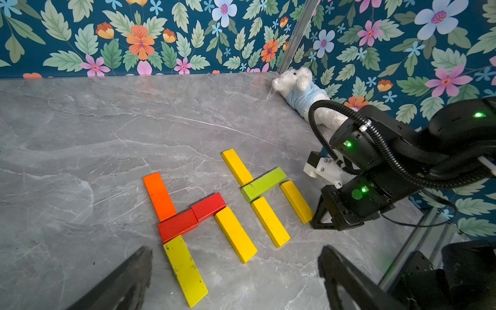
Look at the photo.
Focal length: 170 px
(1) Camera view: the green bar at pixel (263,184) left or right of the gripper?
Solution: right
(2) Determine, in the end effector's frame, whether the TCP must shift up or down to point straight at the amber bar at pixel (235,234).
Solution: down
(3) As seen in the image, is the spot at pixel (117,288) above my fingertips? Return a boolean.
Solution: false
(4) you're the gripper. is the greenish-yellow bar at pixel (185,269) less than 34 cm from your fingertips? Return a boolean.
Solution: true
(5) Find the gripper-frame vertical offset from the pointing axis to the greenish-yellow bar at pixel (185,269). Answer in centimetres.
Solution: 16.9 cm down
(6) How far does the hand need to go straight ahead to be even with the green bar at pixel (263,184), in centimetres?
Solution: 25.8 cm
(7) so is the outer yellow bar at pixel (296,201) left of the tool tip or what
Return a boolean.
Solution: false
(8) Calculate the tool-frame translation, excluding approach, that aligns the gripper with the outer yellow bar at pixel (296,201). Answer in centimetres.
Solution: 12.7 cm right, 17.2 cm down
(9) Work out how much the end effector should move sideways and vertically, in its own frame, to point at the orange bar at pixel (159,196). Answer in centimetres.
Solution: 14.2 cm left, 11.2 cm down
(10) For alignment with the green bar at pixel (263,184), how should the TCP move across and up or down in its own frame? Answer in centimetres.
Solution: 5.4 cm right, 14.1 cm down
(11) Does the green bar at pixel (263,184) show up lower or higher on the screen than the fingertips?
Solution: higher
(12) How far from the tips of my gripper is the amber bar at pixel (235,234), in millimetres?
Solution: 226 mm
